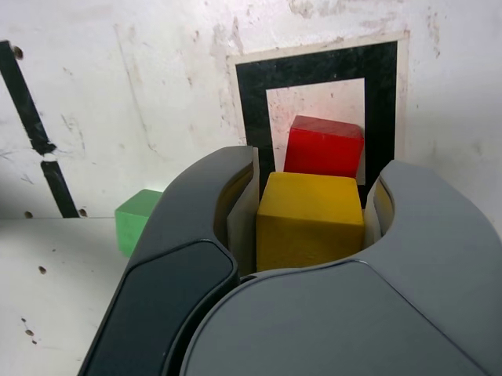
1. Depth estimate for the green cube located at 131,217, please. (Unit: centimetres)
21.8 cm
